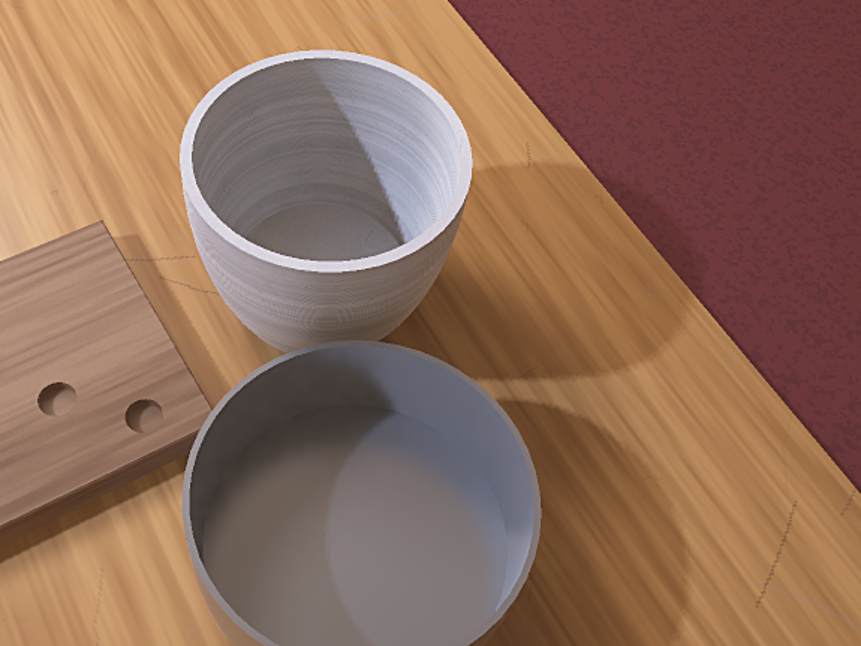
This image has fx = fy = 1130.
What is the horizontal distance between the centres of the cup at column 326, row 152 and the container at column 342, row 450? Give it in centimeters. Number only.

7.7

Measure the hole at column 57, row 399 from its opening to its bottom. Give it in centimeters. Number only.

0.3

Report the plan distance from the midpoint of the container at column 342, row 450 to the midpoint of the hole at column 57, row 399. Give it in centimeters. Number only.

8.1

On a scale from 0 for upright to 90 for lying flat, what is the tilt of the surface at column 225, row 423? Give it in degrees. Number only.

1

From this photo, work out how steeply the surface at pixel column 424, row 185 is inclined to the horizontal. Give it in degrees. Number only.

80

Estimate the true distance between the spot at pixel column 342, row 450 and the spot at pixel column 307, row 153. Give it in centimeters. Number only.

8.4

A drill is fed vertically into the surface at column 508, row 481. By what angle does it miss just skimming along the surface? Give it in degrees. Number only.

3

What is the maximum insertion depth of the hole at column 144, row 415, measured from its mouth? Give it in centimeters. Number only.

0.3

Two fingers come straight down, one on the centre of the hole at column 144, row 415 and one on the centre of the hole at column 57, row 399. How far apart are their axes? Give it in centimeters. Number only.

2.2

